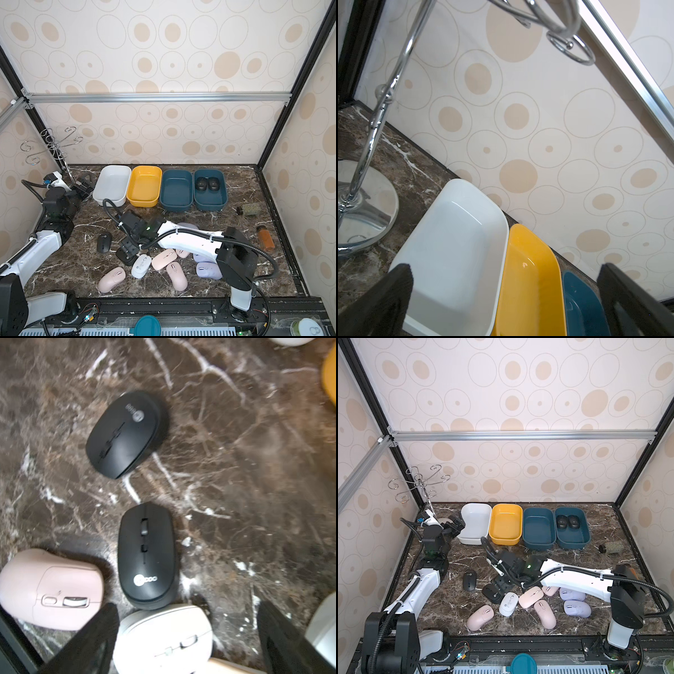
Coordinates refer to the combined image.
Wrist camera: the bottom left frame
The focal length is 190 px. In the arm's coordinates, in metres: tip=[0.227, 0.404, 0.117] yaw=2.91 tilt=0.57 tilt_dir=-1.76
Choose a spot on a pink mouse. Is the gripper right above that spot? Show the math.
Pink mouse: at (51, 588)
Where the gripper would land: (191, 567)
Error right in the picture: about -0.127 m
Error up in the picture: about -0.012 m
Picture right, in the arm's axes = (cos(yaw), sin(yaw)) = (cos(2.91), sin(2.91)) = (-0.973, 0.230)
Picture up, in the arm's axes = (-sin(yaw), cos(yaw)) = (-0.230, -0.973)
Move = error right * picture right + error up * picture up = -0.127 * (-0.973, 0.230) + (-0.012) * (-0.230, -0.973) = (0.126, -0.018) m
Target = tip + move = (0.227, 0.404) + (0.126, -0.018) = (0.353, 0.386) m
Length of the move = sqrt(0.126^2 + (-0.018)^2) = 0.127 m
Lined up (within 0.02 m)? 0.127 >= 0.02, so no
